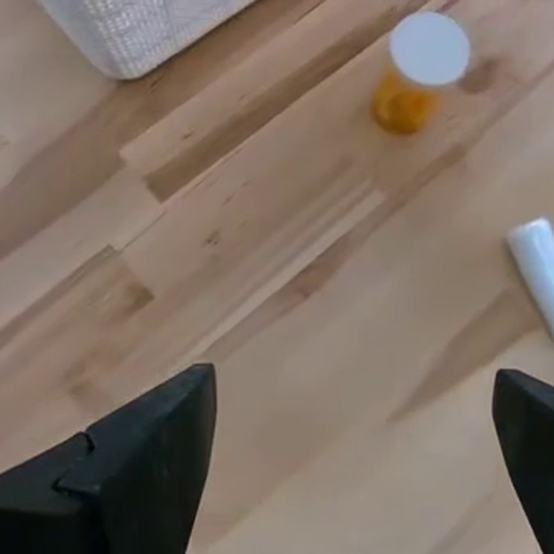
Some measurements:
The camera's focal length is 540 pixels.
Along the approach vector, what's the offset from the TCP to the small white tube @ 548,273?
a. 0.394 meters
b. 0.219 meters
b
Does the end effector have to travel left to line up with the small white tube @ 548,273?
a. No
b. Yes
a
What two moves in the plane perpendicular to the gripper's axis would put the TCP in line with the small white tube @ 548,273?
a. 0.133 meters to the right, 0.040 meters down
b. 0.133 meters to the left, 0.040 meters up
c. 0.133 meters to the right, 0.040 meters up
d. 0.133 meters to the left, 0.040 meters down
a
